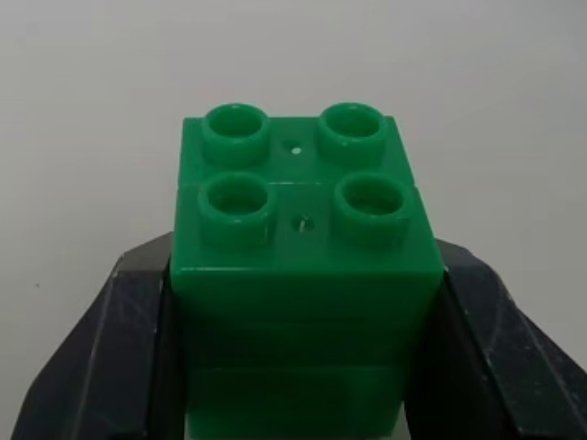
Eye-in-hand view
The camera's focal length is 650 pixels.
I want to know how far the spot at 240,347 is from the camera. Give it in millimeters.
81

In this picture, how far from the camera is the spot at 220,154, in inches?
3

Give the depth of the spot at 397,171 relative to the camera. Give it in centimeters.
9

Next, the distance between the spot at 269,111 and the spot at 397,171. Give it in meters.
0.08

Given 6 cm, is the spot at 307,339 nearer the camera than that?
Nope.

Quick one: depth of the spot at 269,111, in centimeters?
16

